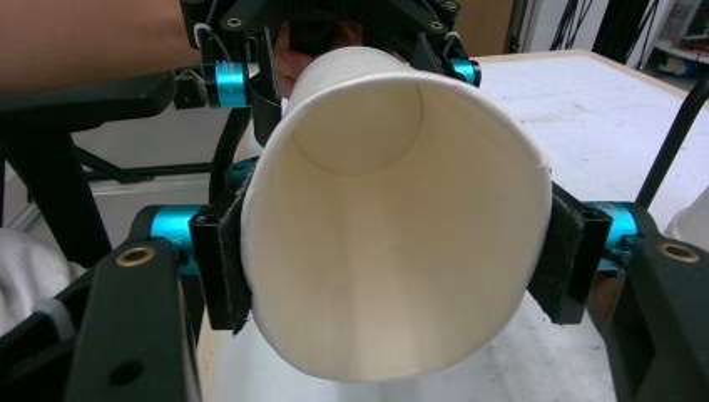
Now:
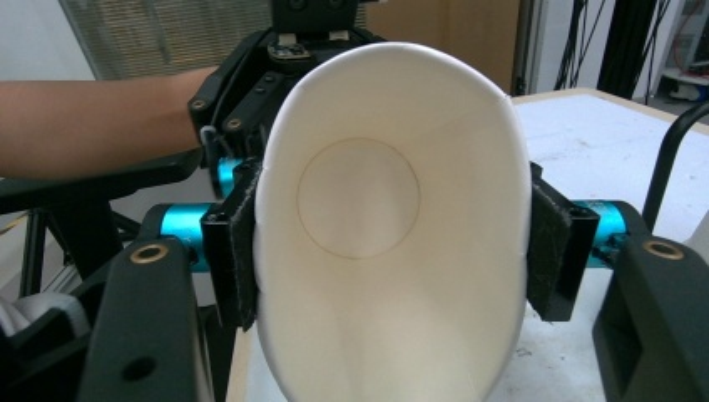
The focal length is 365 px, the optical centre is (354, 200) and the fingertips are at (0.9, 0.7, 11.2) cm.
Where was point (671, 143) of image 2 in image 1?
[685, 116]
